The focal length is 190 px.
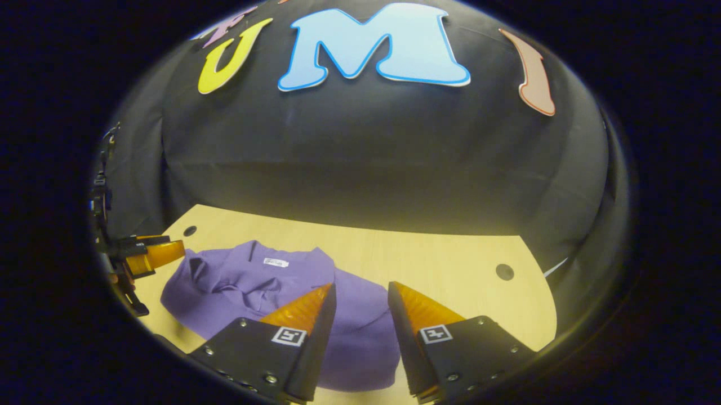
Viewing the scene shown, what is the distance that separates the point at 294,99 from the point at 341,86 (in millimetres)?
99

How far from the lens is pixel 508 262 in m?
0.287

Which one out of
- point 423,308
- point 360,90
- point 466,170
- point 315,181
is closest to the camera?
point 423,308

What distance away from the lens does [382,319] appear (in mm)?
204

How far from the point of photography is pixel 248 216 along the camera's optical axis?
0.437 m

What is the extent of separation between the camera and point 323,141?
316 millimetres

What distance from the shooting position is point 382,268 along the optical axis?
0.310 m

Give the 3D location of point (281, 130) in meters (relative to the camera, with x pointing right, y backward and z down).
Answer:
(-0.164, -0.317, -0.180)

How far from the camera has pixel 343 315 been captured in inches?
8.37

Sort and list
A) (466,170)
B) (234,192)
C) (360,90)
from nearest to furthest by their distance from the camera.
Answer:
(360,90)
(466,170)
(234,192)

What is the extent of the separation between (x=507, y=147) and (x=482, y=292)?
1.054ft

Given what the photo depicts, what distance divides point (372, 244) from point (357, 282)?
0.374 ft

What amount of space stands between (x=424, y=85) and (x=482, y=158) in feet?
0.617

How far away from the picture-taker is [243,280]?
246mm

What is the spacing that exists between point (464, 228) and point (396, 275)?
214 mm

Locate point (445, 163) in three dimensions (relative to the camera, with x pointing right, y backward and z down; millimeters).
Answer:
(156, -301, -91)

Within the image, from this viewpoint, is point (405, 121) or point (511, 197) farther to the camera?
point (511, 197)

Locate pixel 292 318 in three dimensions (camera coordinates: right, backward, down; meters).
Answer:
(-0.042, -0.086, 0.078)

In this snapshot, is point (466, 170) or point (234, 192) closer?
point (466, 170)

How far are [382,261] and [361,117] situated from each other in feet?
0.983

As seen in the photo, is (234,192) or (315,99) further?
(234,192)

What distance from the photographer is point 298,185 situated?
1.239 feet

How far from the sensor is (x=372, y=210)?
382 mm
